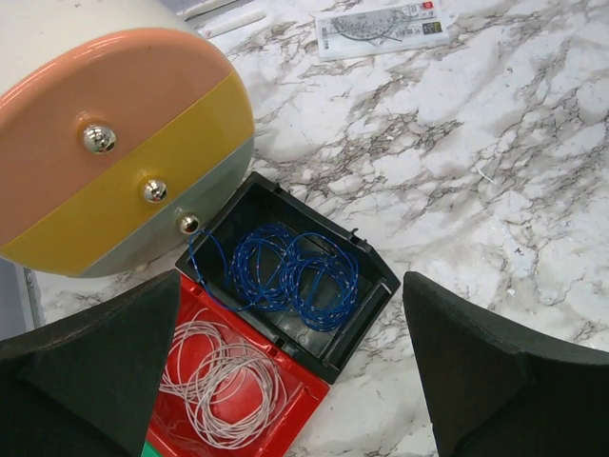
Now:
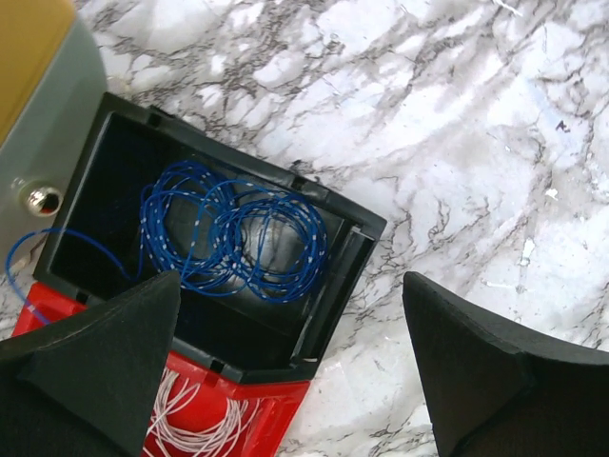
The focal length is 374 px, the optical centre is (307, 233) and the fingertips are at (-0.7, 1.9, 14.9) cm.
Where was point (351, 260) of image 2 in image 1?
[373, 305]
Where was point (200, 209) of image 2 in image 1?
[277, 256]
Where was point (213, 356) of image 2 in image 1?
[279, 335]
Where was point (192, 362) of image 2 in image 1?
[264, 337]
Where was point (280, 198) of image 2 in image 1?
[333, 257]
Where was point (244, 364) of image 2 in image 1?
[296, 347]
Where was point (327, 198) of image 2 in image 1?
[370, 253]
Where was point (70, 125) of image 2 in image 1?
[221, 185]
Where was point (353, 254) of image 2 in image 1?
[375, 301]
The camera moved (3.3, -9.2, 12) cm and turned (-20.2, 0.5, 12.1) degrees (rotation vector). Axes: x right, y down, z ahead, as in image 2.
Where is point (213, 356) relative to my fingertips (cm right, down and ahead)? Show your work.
Match in image 1: (279, 335)
Lens distortion: small
Without the rotation = (279, 335) rotated by (20.2, -0.5, -12.1) degrees = (284, 205)
Shift in y = 205 - 356 = -151 px
Pixels from centre = 205 - 233 = -28 px
Depth = (focal length * move down - pixels from centre * move ahead) / shift = (374 * (-9.2) - (-28) * 12) / (-151) = (-3440.8 - (-336)) / (-151) = -3104.8 / (-151) = 20.6 cm
Right of the camera = (x - centre x) * depth / focal length = (213 - 307) * 20.6 / 374 = -5.2 cm
Down from the camera = (y - centre y) * depth / focal length = (356 - 233) * 20.6 / 374 = 6.8 cm
Offset = (right, down, depth) - fingertips = (-5.2, 6.8, 20.6) - (-0.7, 1.9, 14.9) = (-4.5, 4.9, 5.7) cm
Between the fingers? no
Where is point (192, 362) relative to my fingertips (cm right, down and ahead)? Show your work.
Match in image 1: (264, 337)
Lens distortion: small
Without the rotation = (264, 337) rotated by (20.2, -0.5, -12.1) degrees = (271, 210)
Shift in y = 210 - 362 = -152 px
Pixels from centre = 210 - 233 = -23 px
Depth = (focal length * move down - pixels from centre * move ahead) / shift = (374 * (-9.2) - (-23) * 12) / (-152) = (-3440.8 - (-276)) / (-152) = -3164.8 / (-152) = 20.8 cm
Right of the camera = (x - centre x) * depth / focal length = (192 - 307) * 20.8 / 374 = -6.4 cm
Down from the camera = (y - centre y) * depth / focal length = (362 - 233) * 20.8 / 374 = 7.2 cm
Offset = (right, down, depth) - fingertips = (-6.4, 7.2, 20.8) - (-0.7, 1.9, 14.9) = (-5.7, 5.3, 5.9) cm
Between the fingers? no
